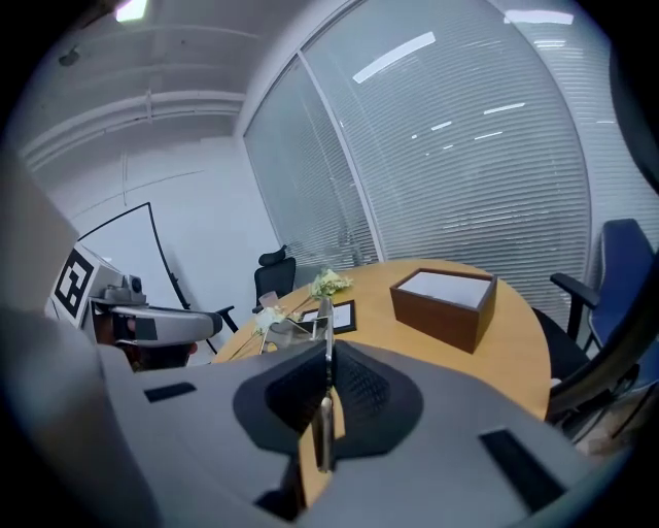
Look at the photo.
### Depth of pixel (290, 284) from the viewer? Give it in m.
~1.281 m

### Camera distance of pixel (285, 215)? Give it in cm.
~135.8 cm

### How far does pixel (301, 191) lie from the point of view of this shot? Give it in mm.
~1124 mm

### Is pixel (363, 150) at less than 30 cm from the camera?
no

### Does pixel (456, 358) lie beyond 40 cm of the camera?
no

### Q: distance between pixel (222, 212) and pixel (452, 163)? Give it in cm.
~184.5 cm

